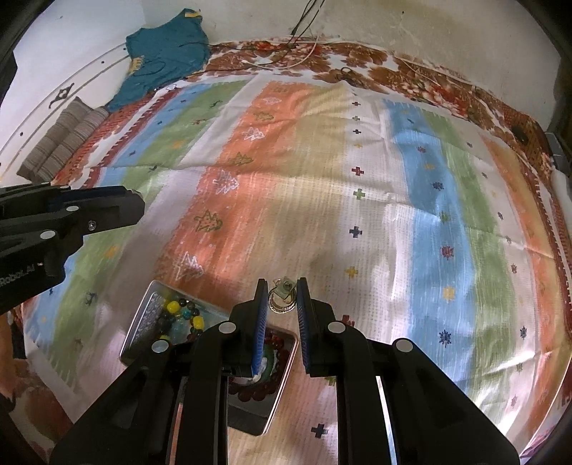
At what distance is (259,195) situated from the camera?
0.991 ft

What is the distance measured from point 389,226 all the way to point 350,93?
38.4cm

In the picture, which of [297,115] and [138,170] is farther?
[297,115]

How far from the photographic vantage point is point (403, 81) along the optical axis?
1.707ft

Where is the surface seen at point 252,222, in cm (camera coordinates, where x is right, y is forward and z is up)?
(-4.2, 28.1, 1.5)

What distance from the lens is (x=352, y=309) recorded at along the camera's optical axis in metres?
0.214

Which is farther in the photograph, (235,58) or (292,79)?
(235,58)

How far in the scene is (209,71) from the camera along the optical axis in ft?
1.969

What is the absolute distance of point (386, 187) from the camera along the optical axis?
29.7 centimetres

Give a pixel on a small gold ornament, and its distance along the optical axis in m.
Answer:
(282, 294), 0.121 m

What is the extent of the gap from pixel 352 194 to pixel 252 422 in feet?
0.986

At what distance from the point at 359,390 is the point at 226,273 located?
217 millimetres

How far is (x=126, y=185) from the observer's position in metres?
0.320

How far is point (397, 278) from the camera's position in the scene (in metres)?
0.231

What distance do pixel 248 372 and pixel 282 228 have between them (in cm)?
21.6

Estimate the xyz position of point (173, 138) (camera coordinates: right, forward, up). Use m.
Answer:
(-0.232, 0.382, 0.196)

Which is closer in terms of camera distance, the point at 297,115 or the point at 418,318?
the point at 418,318

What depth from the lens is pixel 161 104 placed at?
1.613ft
